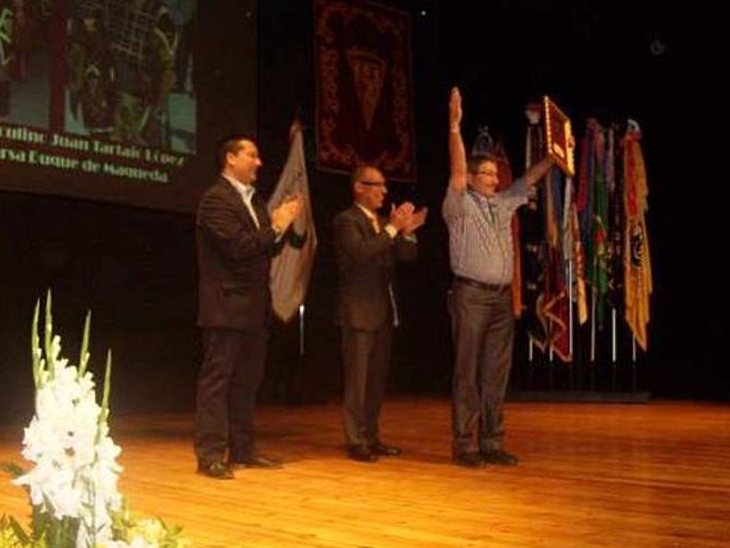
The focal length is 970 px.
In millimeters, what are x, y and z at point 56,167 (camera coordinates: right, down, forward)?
(-1655, -571, 5256)

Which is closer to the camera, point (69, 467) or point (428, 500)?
point (69, 467)

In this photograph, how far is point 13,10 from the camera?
5119 millimetres

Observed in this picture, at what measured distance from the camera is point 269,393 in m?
6.84

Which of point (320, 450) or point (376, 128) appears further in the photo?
point (376, 128)

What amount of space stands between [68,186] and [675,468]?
3.46 meters

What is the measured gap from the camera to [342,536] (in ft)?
8.07

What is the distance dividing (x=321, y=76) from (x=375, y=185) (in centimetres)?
336

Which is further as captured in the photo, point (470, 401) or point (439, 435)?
point (439, 435)

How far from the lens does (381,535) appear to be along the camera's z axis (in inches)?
97.0

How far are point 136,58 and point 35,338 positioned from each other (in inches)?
178

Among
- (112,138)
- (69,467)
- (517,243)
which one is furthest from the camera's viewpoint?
(517,243)

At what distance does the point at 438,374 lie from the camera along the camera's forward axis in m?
8.06

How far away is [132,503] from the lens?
296cm

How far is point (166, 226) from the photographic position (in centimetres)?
622

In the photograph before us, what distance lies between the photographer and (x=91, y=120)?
17.6ft

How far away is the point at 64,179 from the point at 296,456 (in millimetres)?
2207

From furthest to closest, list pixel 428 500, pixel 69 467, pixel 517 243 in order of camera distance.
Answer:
pixel 517 243 → pixel 428 500 → pixel 69 467

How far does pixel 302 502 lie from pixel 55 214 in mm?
3351

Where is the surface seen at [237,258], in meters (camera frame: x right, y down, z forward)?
(-0.45, -0.05, 3.46)

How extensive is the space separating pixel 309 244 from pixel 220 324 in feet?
10.7

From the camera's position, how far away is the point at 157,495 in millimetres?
3105

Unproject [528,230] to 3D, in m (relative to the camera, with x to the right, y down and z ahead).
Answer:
(1.24, -0.33, 7.34)
